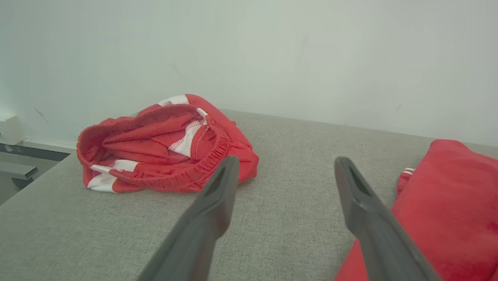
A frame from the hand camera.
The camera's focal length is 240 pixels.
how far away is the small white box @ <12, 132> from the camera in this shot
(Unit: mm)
742
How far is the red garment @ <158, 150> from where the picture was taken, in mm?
284
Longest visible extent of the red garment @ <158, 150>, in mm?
172
